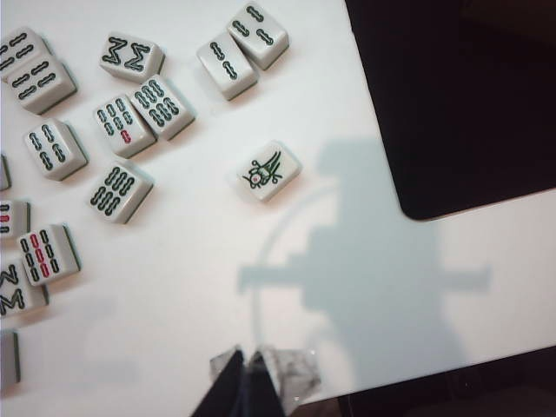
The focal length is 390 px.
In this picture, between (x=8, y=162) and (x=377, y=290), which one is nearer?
(x=377, y=290)

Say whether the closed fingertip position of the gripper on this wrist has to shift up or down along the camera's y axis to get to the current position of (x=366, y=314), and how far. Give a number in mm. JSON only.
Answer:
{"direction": "down", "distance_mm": 47}

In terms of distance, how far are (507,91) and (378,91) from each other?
10.3 centimetres

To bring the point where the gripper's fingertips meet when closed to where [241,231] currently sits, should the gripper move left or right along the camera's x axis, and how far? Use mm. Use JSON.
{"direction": "left", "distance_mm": 28}

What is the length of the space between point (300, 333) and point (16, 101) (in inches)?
13.03

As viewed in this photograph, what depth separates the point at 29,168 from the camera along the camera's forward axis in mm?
356

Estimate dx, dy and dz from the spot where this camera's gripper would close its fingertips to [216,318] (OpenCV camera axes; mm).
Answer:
(-48, 53, 234)

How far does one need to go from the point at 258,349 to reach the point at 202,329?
4.9cm

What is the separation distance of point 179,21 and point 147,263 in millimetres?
217

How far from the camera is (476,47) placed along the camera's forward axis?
328mm

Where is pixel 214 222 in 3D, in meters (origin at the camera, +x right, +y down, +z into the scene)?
(-0.061, 0.011, 0.336)

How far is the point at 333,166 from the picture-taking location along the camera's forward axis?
13.05 inches

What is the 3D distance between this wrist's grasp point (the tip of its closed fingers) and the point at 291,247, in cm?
23.4

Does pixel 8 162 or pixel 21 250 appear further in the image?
pixel 8 162

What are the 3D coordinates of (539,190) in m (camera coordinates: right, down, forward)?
(0.202, -0.015, 0.314)

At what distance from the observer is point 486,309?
311 millimetres

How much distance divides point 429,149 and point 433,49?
8.5 cm

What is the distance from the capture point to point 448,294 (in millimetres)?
314

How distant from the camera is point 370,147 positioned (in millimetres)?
330

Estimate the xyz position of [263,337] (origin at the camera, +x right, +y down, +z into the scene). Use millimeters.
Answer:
(-18, 105, 324)

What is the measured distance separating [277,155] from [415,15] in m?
0.169

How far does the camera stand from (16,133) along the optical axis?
361 millimetres

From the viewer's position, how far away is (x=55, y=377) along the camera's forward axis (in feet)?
1.105

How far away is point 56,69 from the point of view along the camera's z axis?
1.111 ft
